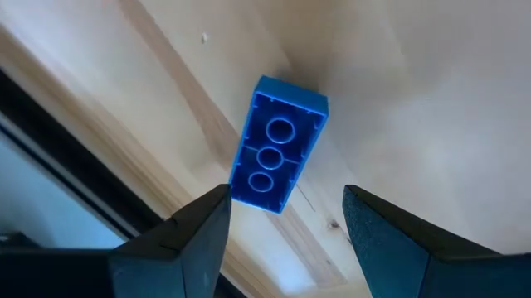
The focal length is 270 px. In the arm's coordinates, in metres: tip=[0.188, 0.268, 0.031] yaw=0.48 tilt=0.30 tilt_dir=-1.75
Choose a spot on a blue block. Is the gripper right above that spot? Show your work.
Blue block: at (288, 108)
Where the gripper would land: (297, 166)
Gap right in the picture ≈ -0.006 m
Gap up in the picture ≈ 0.028 m
Picture right, in the arm's axes = (cos(yaw), sin(yaw)) = (cos(0.48), sin(0.48)) = (0.887, 0.462)
Picture up, in the arm's axes = (-sin(yaw), cos(yaw)) = (-0.462, 0.887)
Move = gap right × picture right + gap up × picture up = -0.006 × (0.887, 0.462) + 0.028 × (-0.462, 0.887) = (-0.018, 0.022) m
New position = tip + move = (0.188, 0.268) + (-0.018, 0.022) = (0.170, 0.290) m
Distance to move = √((-0.018)² + 0.022²) = 0.028 m
Lined up (within 0.02 m)? 0.028 ≥ 0.02, so no
